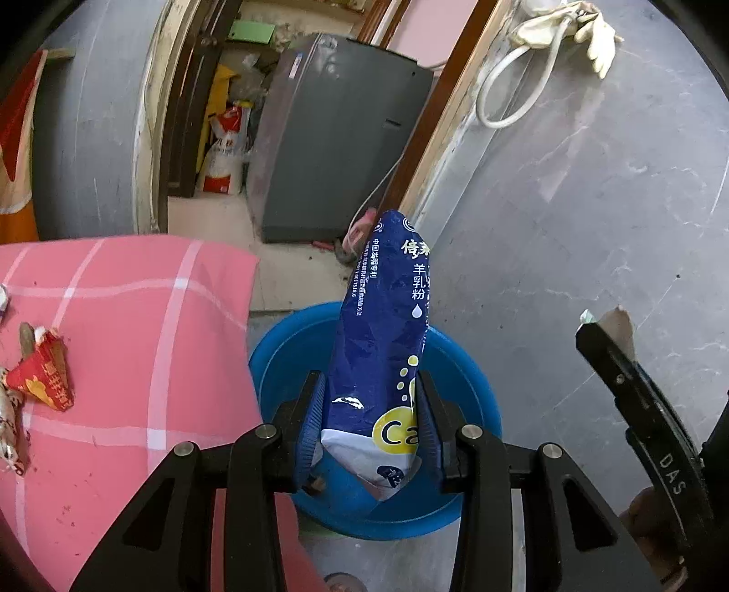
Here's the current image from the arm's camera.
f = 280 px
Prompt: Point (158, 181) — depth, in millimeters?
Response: It's roughly 458 mm from the lens.

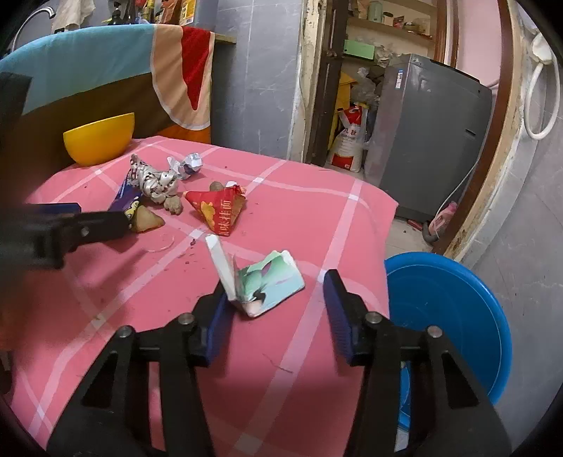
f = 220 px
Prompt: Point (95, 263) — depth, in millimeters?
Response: It's roughly 120 mm from the lens.

